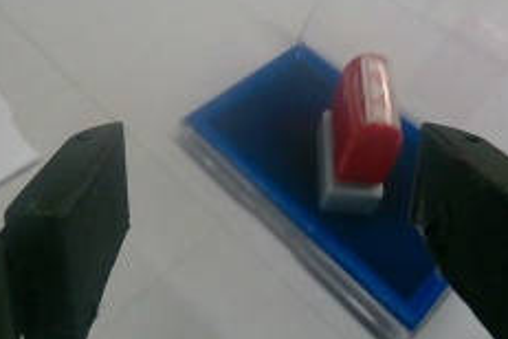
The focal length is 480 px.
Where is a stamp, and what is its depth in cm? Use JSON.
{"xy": [361, 135], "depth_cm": 17.8}
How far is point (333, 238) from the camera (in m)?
0.199
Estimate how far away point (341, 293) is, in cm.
20.1
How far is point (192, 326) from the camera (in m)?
0.190
